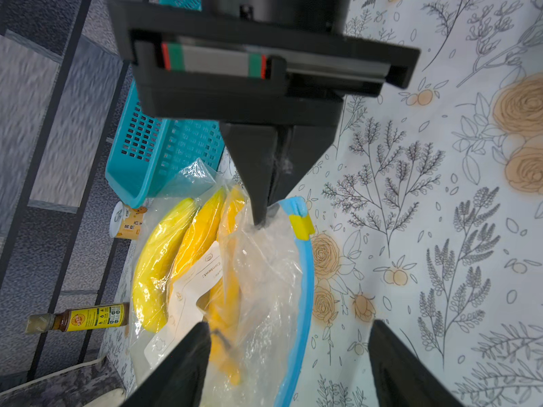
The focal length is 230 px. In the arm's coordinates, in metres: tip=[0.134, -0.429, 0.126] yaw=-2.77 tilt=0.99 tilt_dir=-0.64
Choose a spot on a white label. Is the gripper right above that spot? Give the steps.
White label: at (204, 274)
Where the gripper would land: (379, 307)
Error right in the image ≈ -0.155 m
Error up in the image ≈ 0.025 m
Image right, in the arm's axes = (cos(yaw), sin(yaw)) = (cos(-2.77), sin(-2.77)) = (-0.932, -0.363)
Image up, in the arm's axes = (-sin(yaw), cos(yaw)) = (0.363, -0.932)
Move = error right × image right + error up × image up = -0.155 × (-0.932, -0.363) + 0.025 × (0.363, -0.932) = (0.154, 0.033) m
New position = tip + move = (0.134, -0.429) + (0.154, 0.033) = (0.288, -0.396) m
Distance to move = √(0.154² + 0.033²) = 0.157 m
Lined up (within 0.02 m)? 0.157 ≥ 0.02, so no
